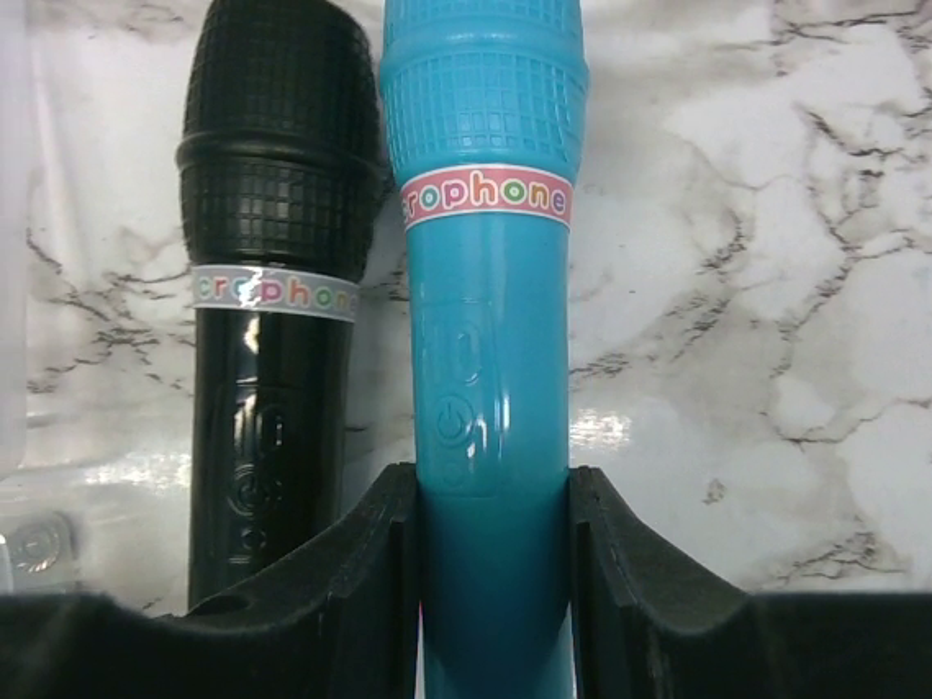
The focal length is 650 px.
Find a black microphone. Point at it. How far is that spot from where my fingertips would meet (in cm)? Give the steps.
Where the fingertips would meet: pixel (502, 481), depth ≈ 14.9 cm
Black microphone: pixel (279, 151), depth ≈ 13.4 cm
Forward = object depth - fingertip depth = 13.4 - 14.9 = -1.5 cm
Right of the fingertips ≈ -4.6 cm
Down from the fingertips ≈ -7.1 cm
Straight-line distance = sqrt(forward^2 + right^2 + down^2) = sqrt((-1.5)^2 + (-4.6)^2 + (-7.1)^2) = 8.6 cm
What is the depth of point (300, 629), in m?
0.060
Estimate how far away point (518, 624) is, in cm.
12.4
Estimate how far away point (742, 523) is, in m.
0.189
